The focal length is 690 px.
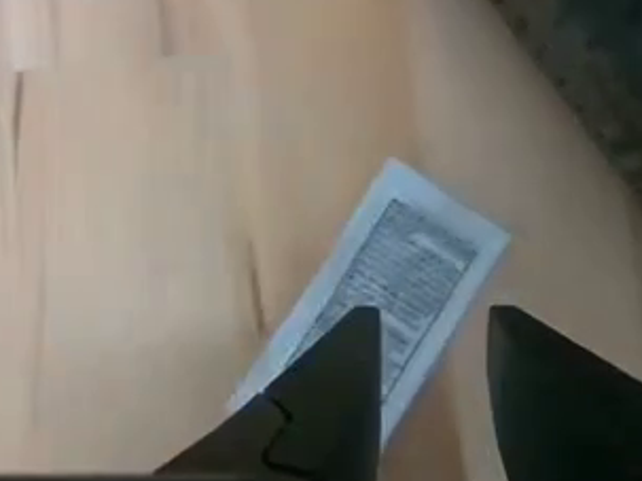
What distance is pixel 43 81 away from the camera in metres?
0.153

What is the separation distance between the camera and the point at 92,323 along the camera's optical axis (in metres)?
0.148

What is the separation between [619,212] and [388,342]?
0.191ft

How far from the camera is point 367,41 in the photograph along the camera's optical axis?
0.151 m

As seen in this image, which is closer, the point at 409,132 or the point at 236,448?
the point at 236,448

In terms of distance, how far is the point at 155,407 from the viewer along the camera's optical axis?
5.74 inches

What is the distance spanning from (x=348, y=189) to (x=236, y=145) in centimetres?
2.6

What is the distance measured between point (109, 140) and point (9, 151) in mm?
21

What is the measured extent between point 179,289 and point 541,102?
0.089m

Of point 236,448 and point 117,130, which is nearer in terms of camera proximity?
point 236,448

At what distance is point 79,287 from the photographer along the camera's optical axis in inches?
5.85

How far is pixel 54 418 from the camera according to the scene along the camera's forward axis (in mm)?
146

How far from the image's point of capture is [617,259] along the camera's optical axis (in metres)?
0.145

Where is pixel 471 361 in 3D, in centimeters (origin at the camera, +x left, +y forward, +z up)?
(-3.2, 14.4, -2.6)

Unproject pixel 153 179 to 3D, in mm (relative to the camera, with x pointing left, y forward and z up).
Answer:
(35, 150, 13)

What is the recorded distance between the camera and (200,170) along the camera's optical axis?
0.150 meters

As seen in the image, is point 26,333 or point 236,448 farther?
point 26,333

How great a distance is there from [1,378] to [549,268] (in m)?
0.118

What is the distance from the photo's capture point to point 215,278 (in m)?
0.148

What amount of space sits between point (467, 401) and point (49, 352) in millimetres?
88

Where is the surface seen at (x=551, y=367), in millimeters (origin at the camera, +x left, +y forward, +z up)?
(-27, 79, -15)
